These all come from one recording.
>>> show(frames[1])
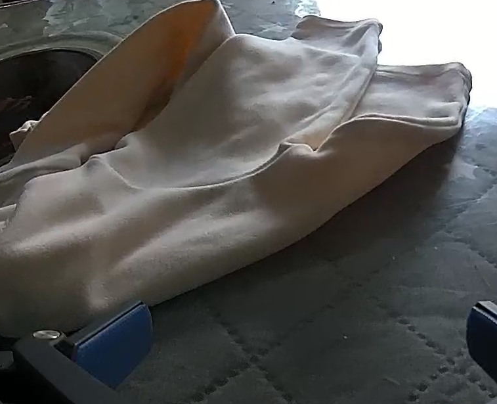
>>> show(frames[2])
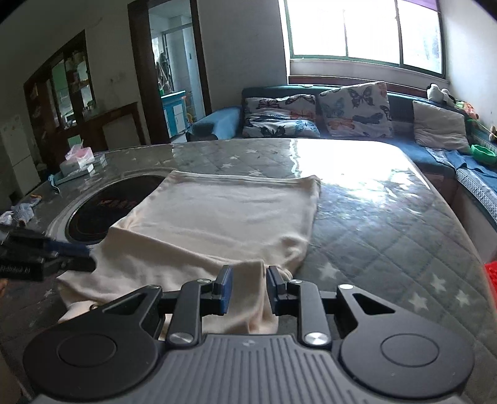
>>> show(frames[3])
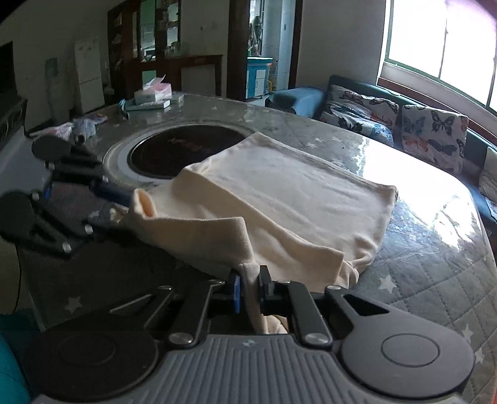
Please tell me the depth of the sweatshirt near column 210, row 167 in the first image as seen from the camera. ~26 cm
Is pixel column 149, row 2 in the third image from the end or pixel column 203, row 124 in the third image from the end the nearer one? pixel column 203, row 124 in the third image from the end
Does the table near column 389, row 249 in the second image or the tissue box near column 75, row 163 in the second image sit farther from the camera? the tissue box
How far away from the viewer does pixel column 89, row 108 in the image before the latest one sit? ~206 cm
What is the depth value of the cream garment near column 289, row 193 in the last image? ~30 cm
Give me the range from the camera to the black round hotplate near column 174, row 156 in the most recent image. ~39 cm
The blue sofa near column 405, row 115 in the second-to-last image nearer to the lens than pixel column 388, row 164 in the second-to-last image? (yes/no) no
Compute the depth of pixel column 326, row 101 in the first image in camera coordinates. ~31 cm
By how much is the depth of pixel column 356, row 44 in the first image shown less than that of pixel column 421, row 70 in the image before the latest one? 138 cm
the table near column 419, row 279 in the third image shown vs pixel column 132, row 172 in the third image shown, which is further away pixel column 132, row 172 in the third image shown
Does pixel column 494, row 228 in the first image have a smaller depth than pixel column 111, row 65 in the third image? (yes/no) yes
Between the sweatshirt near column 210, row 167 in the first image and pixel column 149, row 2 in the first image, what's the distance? ~39 cm
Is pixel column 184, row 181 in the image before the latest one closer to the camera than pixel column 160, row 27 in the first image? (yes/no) no
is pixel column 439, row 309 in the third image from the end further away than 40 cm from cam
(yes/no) no
